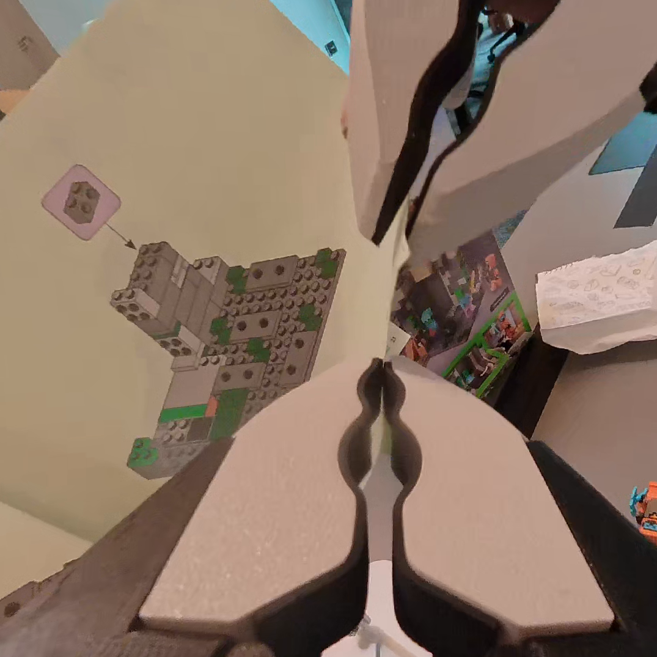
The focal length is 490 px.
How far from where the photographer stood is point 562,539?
0.222 ft

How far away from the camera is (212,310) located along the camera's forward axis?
7.43 inches

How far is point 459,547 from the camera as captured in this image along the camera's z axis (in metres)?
0.068

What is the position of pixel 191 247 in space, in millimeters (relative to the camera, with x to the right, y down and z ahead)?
(-46, -26, 186)

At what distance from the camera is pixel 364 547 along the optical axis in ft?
0.229

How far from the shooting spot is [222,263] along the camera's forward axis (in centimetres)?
18.7

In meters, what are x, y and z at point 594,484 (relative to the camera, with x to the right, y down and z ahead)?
(0.200, 0.119, 0.336)

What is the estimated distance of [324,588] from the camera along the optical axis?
6.4 centimetres

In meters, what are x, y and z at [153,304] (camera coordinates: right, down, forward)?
(-0.061, -0.006, 0.187)

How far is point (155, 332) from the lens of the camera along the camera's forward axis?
0.189m

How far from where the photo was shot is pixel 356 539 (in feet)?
0.232

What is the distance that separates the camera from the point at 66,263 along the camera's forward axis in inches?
7.22
